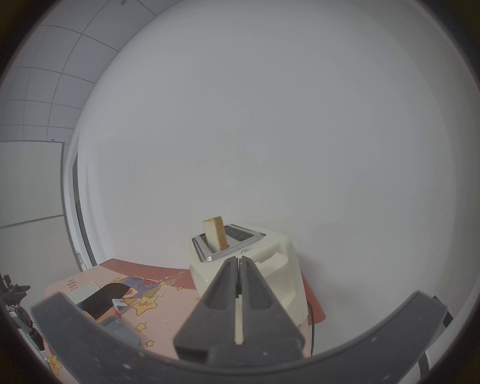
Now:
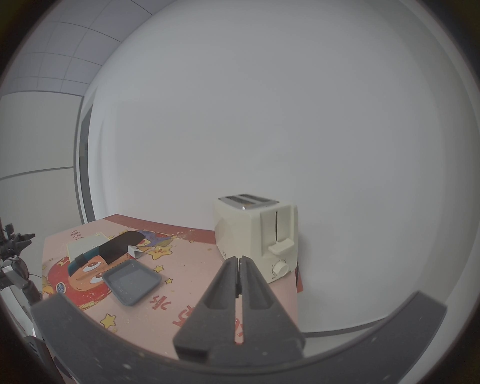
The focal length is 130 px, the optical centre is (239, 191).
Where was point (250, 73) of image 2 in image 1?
[223, 104]
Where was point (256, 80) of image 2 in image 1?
[231, 110]
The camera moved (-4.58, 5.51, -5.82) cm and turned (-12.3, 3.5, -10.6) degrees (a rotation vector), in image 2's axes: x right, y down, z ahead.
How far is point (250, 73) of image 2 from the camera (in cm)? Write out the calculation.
Match in image 1: (223, 104)
Lens distortion: too large to triangulate
Depth ≈ 33.3 cm
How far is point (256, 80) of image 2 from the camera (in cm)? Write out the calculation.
Match in image 1: (231, 110)
Lens distortion: too large to triangulate
Depth ≈ 33.5 cm
